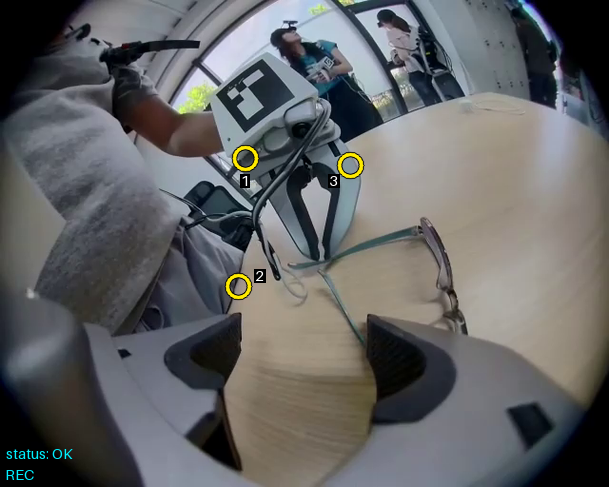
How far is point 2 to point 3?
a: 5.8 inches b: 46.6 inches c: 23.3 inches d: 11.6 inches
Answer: d: 11.6 inches
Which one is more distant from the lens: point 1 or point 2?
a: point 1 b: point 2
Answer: b: point 2
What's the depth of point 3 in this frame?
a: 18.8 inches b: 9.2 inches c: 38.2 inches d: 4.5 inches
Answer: d: 4.5 inches
